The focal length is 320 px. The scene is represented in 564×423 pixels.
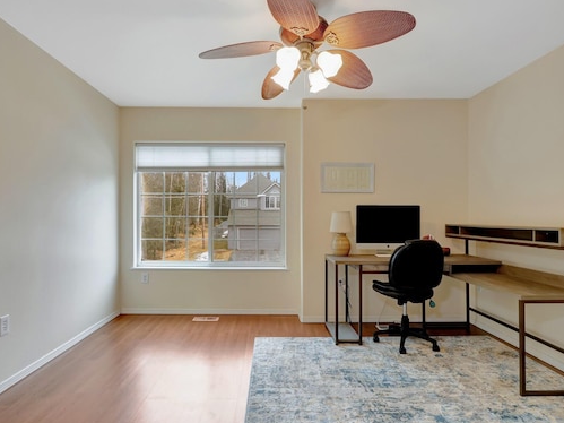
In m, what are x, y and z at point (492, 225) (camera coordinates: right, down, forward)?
(1.99, 0.14, 3.18)

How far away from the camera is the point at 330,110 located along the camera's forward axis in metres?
3.71

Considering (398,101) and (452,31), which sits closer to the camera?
(452,31)

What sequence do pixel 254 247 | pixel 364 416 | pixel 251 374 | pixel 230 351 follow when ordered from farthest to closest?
pixel 254 247 → pixel 230 351 → pixel 251 374 → pixel 364 416

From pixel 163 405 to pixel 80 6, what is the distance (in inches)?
101

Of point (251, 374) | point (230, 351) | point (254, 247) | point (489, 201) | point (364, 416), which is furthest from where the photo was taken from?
point (254, 247)

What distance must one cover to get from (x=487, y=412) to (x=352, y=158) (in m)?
2.54

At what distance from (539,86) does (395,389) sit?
2.71m

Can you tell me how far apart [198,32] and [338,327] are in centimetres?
293

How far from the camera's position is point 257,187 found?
406 centimetres

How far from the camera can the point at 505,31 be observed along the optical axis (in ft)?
7.97

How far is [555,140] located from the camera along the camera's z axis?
2691mm

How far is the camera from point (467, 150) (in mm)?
3794

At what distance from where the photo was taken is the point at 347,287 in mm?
3497

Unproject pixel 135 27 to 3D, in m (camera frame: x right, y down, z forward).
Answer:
(-1.04, -1.29, 2.24)

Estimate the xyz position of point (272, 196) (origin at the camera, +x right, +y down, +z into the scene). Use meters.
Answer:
(-0.12, -0.19, 4.05)

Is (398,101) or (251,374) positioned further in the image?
(398,101)

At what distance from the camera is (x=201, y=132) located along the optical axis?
392 cm

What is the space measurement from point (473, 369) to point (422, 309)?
1.00m

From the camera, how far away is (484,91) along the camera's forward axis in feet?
11.6

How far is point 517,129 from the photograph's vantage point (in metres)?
3.09

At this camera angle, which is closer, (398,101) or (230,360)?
(230,360)

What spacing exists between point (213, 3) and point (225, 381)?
8.34 feet
